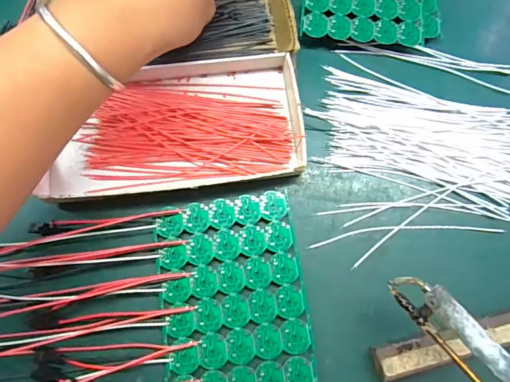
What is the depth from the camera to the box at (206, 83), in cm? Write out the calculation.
Edges: (35, 188), (307, 158)
True span across the view ≈ 20.3 cm
Span in pixels = √((307 - 35)² + (188 - 158)²) = 274 px
Focal length ≈ 390 px
Depth = focal length × true span / span in pixels = 390 × 20.3 / 274 = 28.9 cm
